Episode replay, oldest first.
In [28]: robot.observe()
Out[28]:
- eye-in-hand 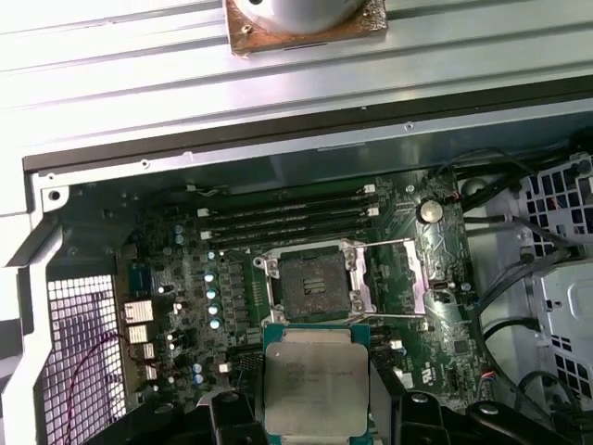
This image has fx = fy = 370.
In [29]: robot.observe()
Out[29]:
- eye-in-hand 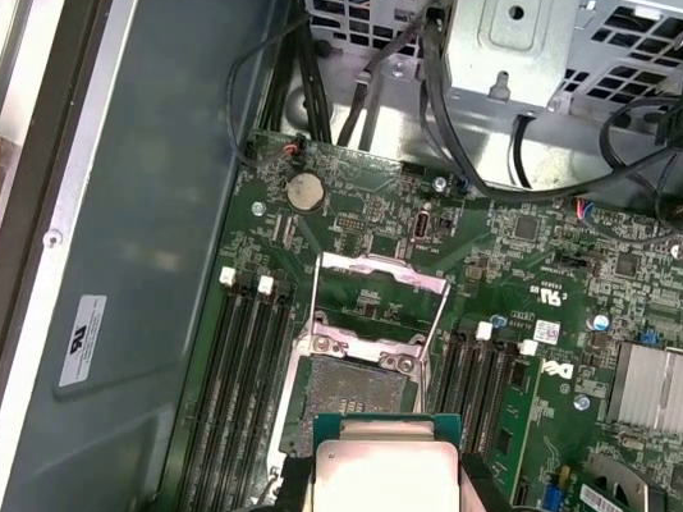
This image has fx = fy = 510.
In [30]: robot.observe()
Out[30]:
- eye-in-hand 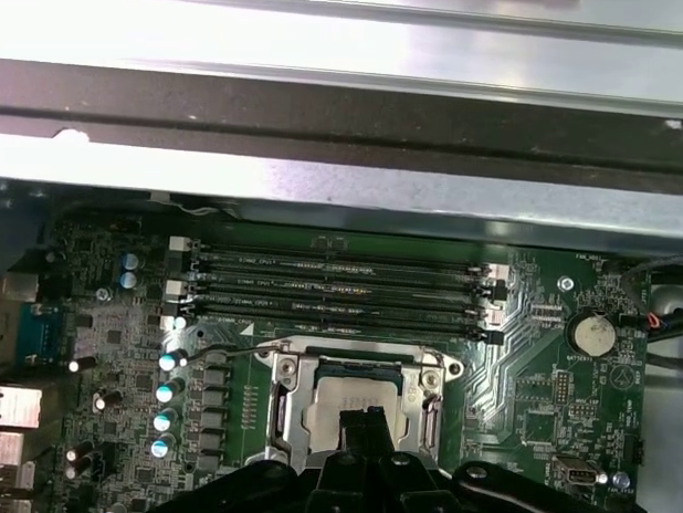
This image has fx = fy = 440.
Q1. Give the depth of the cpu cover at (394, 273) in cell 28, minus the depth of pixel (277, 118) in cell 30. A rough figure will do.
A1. 26 centimetres

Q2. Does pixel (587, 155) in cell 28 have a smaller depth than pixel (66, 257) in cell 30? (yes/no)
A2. No

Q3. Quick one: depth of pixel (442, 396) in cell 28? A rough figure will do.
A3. 32 centimetres

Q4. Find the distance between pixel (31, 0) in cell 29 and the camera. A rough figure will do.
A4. 32 centimetres

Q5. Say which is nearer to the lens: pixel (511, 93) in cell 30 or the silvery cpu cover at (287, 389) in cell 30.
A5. The silvery cpu cover at (287, 389) in cell 30

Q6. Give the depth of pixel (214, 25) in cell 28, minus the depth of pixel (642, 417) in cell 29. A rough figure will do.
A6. 12 centimetres

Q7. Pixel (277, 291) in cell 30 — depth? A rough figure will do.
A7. 21 centimetres

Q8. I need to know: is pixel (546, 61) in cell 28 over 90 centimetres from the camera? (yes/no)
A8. No

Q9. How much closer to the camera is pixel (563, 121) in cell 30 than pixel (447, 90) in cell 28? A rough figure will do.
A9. 29 centimetres

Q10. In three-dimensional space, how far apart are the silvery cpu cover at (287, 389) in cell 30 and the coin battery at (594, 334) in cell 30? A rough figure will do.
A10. 15 centimetres

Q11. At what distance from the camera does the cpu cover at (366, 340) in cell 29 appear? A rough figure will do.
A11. 27 centimetres

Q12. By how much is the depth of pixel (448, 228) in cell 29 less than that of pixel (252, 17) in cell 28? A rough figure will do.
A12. 7 centimetres

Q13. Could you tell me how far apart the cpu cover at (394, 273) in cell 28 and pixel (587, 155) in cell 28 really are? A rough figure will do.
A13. 17 centimetres

